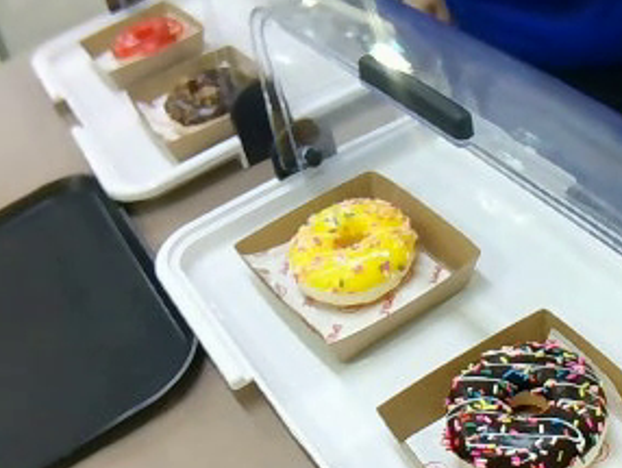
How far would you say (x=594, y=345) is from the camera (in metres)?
0.45

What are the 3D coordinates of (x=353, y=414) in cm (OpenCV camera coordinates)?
(2.5, 11.4, 48.9)

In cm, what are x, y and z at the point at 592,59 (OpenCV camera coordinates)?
(26.5, -17.2, 71.0)

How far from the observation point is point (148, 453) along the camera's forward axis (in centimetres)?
51.0

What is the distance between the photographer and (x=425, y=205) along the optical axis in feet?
1.88

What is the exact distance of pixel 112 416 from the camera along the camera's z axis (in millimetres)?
539

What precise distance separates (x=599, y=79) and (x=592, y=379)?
422 millimetres

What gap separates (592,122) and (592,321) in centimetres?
17.0

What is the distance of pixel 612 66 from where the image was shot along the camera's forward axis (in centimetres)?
71.8

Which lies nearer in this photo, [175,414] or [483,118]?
[483,118]

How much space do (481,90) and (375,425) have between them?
0.21 metres

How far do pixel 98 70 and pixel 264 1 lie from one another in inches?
15.56

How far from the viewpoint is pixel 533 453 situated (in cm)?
40.3

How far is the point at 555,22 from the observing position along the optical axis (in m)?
0.71

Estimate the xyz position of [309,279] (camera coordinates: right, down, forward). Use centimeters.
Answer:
(-0.1, 3.2, 55.8)

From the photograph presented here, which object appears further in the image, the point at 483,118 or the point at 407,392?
the point at 407,392

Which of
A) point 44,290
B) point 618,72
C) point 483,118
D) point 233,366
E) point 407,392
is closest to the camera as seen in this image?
point 483,118

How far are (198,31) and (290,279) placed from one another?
458 mm

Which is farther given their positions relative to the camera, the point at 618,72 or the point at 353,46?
the point at 618,72

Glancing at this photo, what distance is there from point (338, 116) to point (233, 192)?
0.394ft

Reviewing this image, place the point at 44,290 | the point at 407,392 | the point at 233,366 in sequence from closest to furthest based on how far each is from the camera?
the point at 407,392 → the point at 233,366 → the point at 44,290

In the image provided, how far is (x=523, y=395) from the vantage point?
42.5 centimetres

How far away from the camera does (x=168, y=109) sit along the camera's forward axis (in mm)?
796
